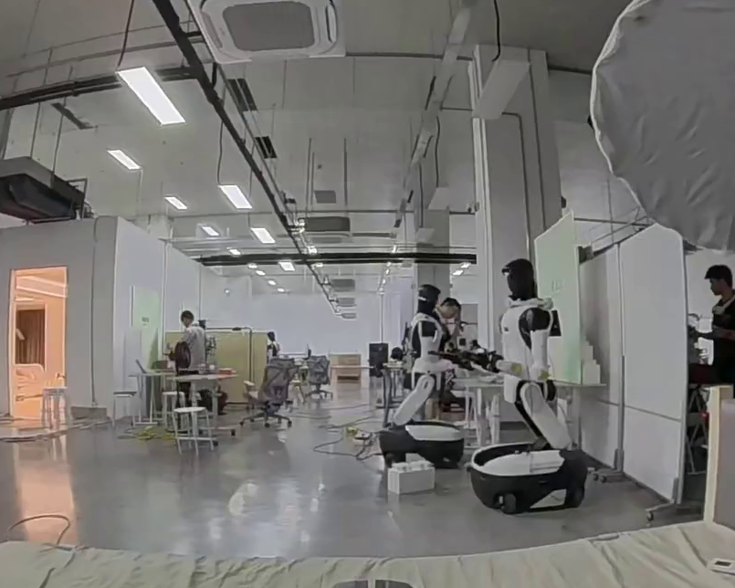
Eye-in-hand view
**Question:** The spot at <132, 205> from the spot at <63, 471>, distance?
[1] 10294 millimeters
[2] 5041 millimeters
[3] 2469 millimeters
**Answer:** [2]

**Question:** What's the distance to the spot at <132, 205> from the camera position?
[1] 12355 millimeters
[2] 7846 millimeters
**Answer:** [2]

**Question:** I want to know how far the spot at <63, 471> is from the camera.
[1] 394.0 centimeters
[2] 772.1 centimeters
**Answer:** [1]

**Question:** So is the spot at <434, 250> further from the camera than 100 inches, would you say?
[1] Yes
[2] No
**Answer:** [1]

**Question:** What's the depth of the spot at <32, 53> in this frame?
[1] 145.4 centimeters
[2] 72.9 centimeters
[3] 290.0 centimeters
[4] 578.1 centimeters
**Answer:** [4]

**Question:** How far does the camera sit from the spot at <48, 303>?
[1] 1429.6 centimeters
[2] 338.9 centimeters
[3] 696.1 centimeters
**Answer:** [3]

